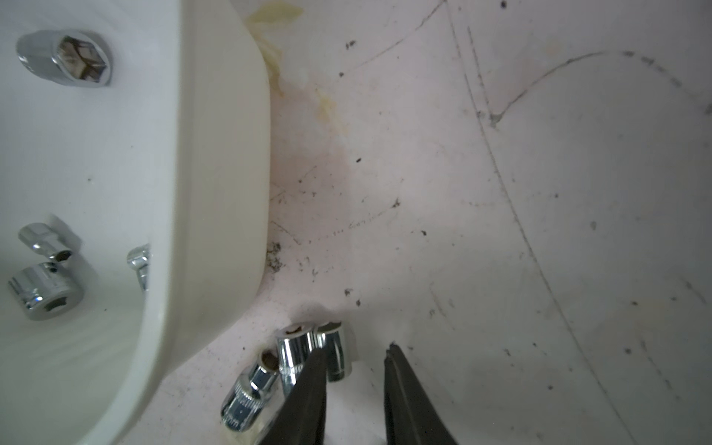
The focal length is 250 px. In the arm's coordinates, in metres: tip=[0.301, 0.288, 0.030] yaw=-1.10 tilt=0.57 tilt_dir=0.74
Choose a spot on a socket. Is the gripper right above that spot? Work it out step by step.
Socket: pixel (333, 353)
Spot straight below the gripper: (360, 343)
Offset right in the image ≈ -0.010 m
Offset up in the image ≈ 0.000 m
Image right, in the arm's axes = (cos(yaw), sin(yaw)) = (cos(-1.10), sin(-1.10)) = (0.454, -0.891)
Image up, in the arm's axes = (-sin(yaw), cos(yaw)) = (0.891, 0.454)
Move = offset right × image right + offset up × image up = -0.010 × (0.454, -0.891) + 0.000 × (0.891, 0.454) = (-0.005, 0.009) m
New position = tip + move = (0.301, 0.288) + (-0.005, 0.009) = (0.296, 0.297) m
Length of the move = √((-0.005)² + 0.009²) = 0.010 m
Lined up (within 0.02 m)? 0.010 < 0.02, so yes
